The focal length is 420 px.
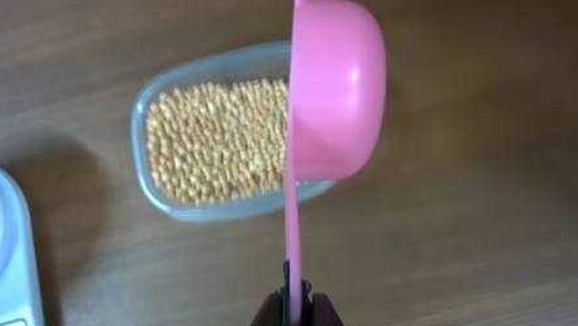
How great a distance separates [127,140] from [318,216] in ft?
0.632

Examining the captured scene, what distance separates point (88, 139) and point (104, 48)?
0.305 feet

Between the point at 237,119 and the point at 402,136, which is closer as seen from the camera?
the point at 237,119

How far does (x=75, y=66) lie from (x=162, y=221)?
7.19 inches

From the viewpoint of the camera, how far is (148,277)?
36.9 centimetres

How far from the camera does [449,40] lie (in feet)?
1.238

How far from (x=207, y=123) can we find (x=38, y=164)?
0.632ft

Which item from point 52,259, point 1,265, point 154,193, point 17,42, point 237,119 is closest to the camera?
point 154,193

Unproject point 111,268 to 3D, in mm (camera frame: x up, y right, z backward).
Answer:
(-93, -157, -374)

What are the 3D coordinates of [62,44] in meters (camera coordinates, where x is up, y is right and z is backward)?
(0.119, -0.228, -0.425)

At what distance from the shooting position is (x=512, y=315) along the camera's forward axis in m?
0.328

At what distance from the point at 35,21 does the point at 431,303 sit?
468 mm

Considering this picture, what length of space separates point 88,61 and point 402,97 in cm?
30.6

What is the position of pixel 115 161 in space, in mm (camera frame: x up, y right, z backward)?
(2, -161, -393)

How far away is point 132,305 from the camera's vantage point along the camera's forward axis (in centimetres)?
36.5

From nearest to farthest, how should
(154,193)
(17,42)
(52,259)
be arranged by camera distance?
(154,193) < (52,259) < (17,42)

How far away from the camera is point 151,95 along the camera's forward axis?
0.324 metres

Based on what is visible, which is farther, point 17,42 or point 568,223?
point 17,42

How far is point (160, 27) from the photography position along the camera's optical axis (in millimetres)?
415

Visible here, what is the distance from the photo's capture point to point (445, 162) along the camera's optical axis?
1.171ft

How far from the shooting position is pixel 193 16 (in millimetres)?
413

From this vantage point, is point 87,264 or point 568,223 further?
point 87,264

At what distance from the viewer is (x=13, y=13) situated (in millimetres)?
439
